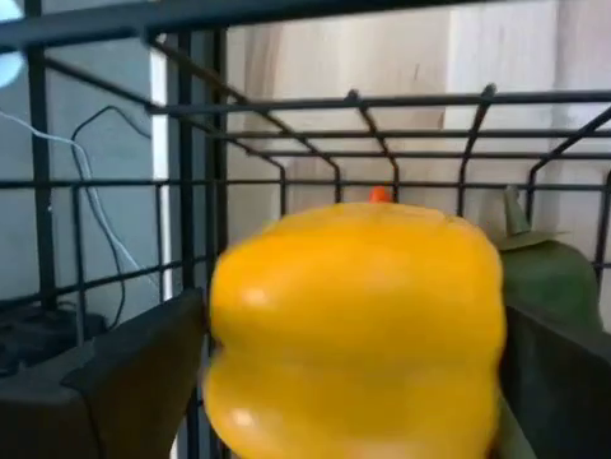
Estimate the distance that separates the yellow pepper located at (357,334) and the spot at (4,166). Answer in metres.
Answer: Roughly 1.637 metres
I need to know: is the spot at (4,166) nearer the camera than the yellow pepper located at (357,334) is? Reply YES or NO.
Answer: NO
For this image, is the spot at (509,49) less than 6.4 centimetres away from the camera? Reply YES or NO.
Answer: NO
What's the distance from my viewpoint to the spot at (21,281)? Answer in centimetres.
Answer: Roughly 139.2 centimetres
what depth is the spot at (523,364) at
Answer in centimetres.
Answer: Roughly 8.7 centimetres
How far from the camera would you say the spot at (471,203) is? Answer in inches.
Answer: Roughly 6.5 inches
